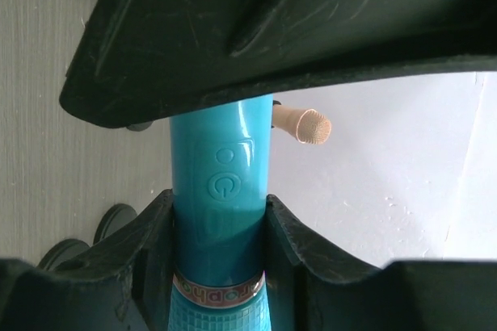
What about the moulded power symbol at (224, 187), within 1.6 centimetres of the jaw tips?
No
